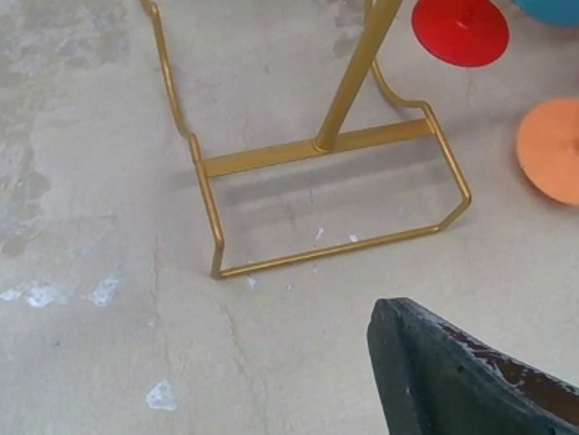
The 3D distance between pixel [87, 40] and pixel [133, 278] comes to 0.179 metres.
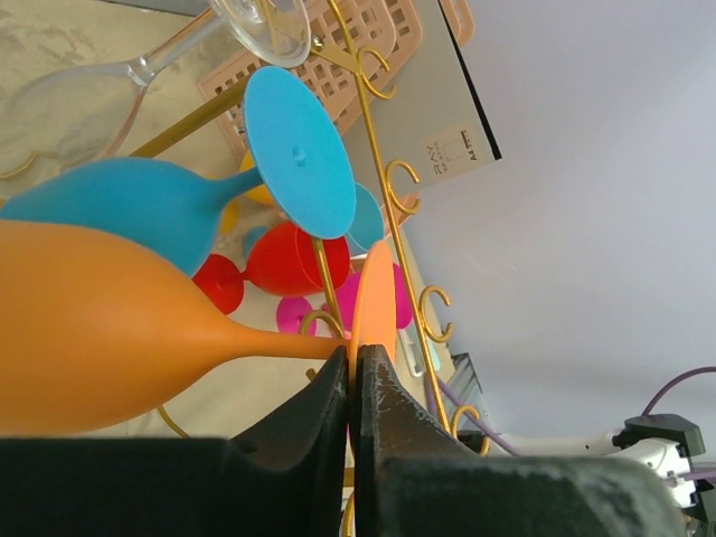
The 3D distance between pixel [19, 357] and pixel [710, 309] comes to 0.924 metres.
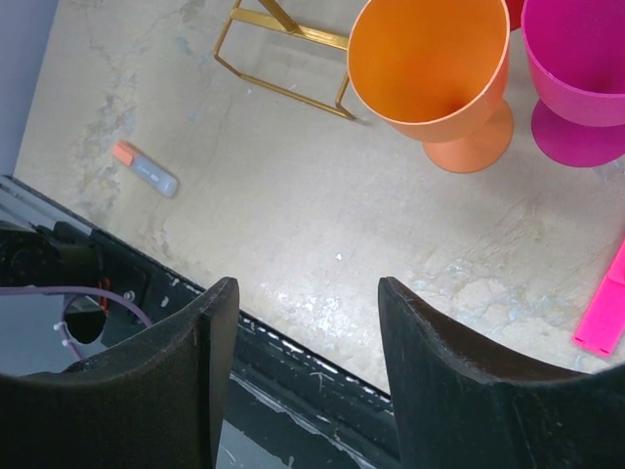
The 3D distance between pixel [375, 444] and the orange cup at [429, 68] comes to 0.315 metres.
